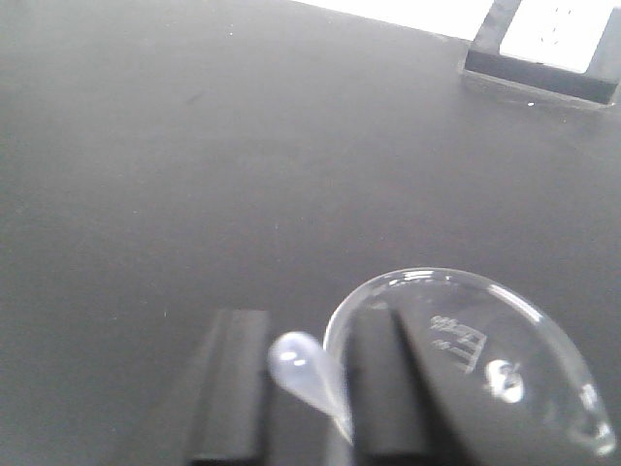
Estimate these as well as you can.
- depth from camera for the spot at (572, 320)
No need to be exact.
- 10 inches
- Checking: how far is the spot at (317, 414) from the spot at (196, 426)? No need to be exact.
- 6 inches
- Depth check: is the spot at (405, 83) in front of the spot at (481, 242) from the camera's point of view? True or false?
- False
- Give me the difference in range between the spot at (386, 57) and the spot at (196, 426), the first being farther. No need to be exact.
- 18 inches
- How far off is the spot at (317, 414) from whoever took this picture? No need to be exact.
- 8 inches
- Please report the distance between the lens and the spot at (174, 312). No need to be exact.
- 10 inches
